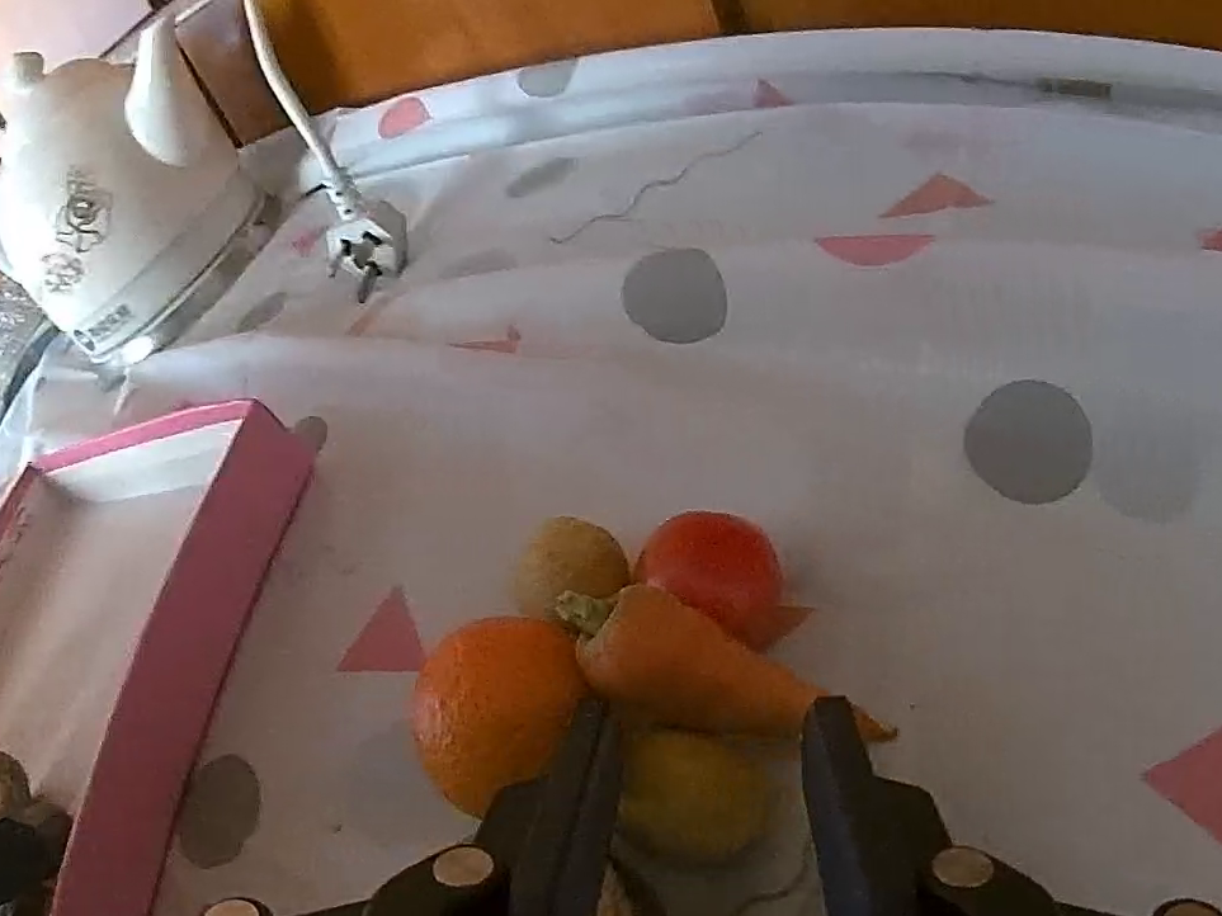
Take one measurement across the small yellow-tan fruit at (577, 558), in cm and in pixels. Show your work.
True size ≈ 2.3 cm
Endpoints: (514, 585), (617, 542)
Size in the image = sqrt((617 - 514)^2 + (585 - 542)^2) = 112 px
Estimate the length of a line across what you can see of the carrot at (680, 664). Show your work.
True size ≈ 1.9 cm
Endpoints: (652, 713), (707, 617)
Size in the image = sqrt((707 - 652)^2 + (713 - 617)^2) = 111 px
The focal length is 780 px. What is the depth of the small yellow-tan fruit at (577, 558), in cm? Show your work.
Depth = focal length * true size / size in the image = 780 * 2.3 / 112 = 16.0 cm
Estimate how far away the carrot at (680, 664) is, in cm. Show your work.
Depth = focal length * true size / size in the image = 780 * 1.9 / 111 = 13.4 cm
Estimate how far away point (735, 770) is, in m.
0.128
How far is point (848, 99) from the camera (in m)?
0.273
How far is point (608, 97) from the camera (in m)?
0.298
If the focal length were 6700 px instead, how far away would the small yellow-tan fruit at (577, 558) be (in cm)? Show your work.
Depth = focal length * true size / size in the image = 6700 * 2.3 / 112 = 137.6 cm
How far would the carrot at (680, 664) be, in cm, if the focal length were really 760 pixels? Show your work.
Depth = focal length * true size / size in the image = 760 * 1.9 / 111 = 13.0 cm
